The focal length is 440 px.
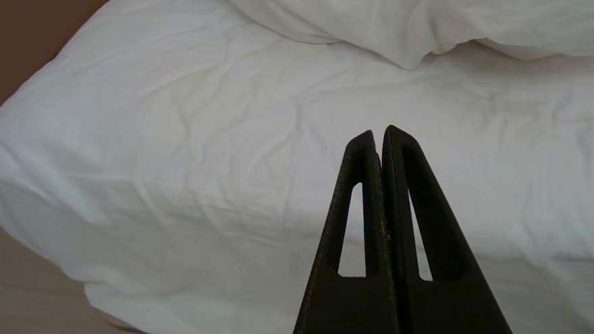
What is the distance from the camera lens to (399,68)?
1.694ft

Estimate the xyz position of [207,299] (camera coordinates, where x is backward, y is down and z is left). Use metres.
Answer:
(-0.591, 0.173, 0.115)

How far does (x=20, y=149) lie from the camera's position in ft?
1.704

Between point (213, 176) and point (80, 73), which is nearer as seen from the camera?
point (213, 176)

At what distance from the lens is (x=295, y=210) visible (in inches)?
16.91

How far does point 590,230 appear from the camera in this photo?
37.0 centimetres

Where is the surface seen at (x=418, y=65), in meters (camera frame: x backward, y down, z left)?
(-0.515, -0.120, -0.145)

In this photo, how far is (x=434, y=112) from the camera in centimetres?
45.7

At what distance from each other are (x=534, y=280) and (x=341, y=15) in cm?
33.8

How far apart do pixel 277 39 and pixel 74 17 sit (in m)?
1.369

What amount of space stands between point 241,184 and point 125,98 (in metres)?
0.186

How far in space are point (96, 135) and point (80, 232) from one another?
0.417ft

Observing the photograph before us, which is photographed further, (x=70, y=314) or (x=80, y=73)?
(x=70, y=314)

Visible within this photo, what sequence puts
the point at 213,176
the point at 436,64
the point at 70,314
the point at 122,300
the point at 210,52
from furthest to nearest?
the point at 70,314
the point at 122,300
the point at 210,52
the point at 436,64
the point at 213,176

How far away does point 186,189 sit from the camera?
460 millimetres

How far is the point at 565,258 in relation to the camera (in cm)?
37.5

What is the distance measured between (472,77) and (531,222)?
19.2 cm

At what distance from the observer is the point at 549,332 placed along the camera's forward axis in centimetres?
43.9

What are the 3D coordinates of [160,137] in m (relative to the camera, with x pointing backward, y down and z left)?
(-0.484, -0.031, 0.142)

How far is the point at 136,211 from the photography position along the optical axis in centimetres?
49.0

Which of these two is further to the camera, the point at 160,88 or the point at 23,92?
the point at 23,92

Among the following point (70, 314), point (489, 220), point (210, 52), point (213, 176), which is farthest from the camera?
point (70, 314)

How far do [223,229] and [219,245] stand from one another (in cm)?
2.9
